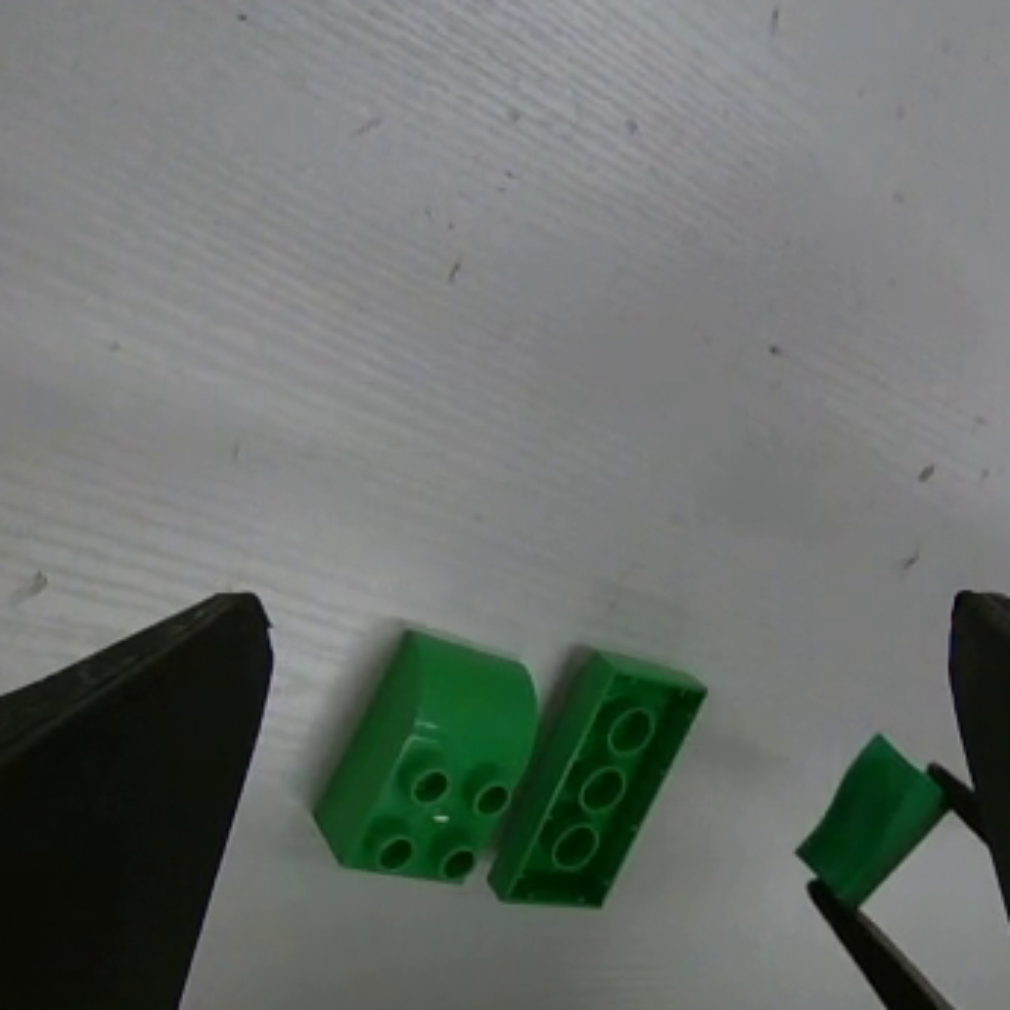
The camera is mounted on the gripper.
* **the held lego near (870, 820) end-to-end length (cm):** 3.2
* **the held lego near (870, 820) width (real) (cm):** 2.0
